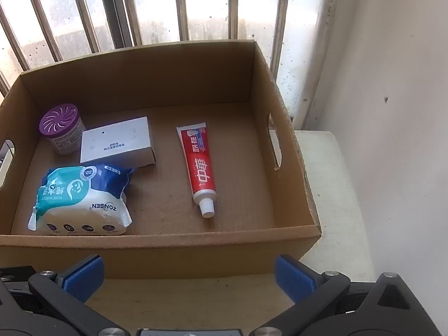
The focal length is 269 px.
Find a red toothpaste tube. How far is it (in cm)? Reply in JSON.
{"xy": [199, 173], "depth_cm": 31.5}
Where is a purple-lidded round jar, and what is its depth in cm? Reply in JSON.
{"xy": [62, 128], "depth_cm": 34.0}
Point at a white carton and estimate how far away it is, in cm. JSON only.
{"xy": [117, 146], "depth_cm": 33.2}
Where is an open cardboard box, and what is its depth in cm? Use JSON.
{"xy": [135, 253], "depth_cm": 20.5}
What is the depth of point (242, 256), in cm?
22.4
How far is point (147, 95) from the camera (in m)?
0.384
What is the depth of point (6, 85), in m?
0.634
